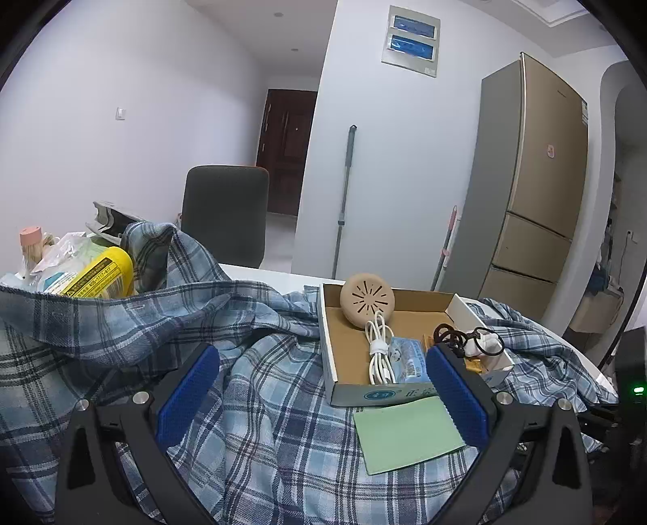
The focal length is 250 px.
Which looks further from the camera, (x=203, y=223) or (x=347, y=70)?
(x=347, y=70)

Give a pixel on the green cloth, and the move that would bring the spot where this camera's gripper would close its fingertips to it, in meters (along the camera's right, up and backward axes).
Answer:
(409, 432), offset (0.078, -0.112, -0.052)

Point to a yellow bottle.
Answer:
[99, 273]

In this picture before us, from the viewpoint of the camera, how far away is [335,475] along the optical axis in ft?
0.49

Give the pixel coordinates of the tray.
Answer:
[336, 364]

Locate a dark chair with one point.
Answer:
[225, 214]

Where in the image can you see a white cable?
[378, 355]

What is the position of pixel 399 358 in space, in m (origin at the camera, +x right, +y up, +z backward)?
(0.090, -0.102, -0.272)

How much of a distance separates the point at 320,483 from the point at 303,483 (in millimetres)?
13

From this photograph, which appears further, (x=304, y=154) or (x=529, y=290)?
(x=304, y=154)

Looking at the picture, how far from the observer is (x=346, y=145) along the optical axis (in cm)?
123.1

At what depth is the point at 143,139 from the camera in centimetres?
128.2

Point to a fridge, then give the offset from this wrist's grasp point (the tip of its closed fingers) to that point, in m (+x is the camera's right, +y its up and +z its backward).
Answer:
(526, 194), offset (0.871, 0.370, -0.631)

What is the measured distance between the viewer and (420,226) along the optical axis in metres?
1.36

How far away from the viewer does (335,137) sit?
121.8 centimetres

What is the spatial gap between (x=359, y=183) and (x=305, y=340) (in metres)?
1.18

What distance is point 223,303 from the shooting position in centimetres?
23.9

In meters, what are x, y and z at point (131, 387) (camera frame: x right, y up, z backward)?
(-0.184, -0.111, -0.165)

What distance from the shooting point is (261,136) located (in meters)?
3.58

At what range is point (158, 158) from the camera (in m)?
1.54

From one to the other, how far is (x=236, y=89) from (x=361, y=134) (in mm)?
2324

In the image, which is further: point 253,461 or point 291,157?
point 291,157

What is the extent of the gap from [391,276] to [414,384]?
4.391 feet
